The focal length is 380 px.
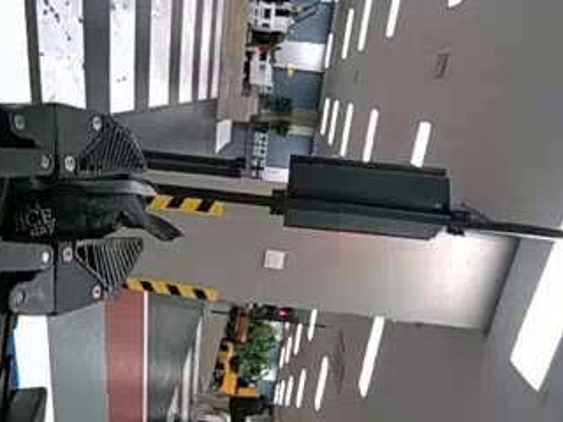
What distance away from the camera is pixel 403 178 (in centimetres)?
166.4

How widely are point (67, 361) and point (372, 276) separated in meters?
2.021

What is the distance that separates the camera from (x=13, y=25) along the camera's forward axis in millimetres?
446

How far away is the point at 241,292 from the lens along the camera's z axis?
2.530m

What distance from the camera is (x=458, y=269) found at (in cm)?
248.7

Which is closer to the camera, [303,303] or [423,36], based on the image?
[303,303]

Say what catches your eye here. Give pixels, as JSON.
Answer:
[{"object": "crumpled black plastic package", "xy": [34, 215]}]

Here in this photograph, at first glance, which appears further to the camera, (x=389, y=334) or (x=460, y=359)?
(x=389, y=334)

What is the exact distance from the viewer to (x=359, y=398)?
493.0cm

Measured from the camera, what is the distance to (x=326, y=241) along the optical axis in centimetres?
242.3

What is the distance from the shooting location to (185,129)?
425.2cm

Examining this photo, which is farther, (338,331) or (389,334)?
(338,331)

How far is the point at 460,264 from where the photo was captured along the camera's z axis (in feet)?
8.125

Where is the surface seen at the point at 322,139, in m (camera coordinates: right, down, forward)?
(1.178, -2.064, 11.062)

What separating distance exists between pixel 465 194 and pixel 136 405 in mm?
3561

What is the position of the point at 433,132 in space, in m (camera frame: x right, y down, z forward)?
(1.545, -0.801, 3.943)

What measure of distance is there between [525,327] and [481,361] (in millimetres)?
544

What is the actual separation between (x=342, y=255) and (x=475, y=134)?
1.628m
